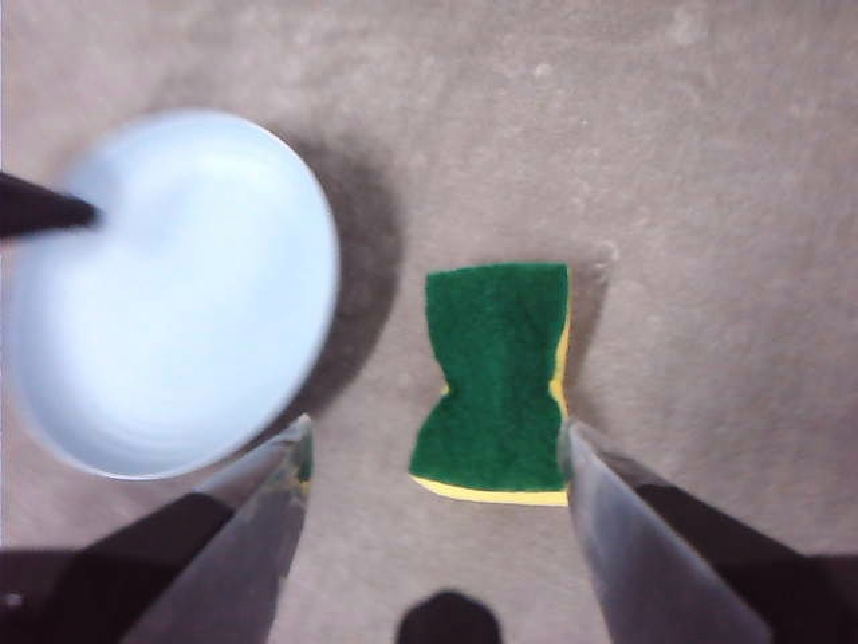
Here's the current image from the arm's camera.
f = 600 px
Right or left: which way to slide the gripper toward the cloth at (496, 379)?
To bring the tool in line with the cloth at (496, 379), nudge it right.

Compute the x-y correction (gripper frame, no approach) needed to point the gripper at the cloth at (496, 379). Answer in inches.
To line the gripper up with the cloth at (496, 379) in its own frame, it should move 1.0 inches right and 1.8 inches down.

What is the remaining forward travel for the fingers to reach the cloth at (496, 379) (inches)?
Moving straight along its axis, the tool tip reaches the level of the cloth at (496, 379) after 4.6 inches.

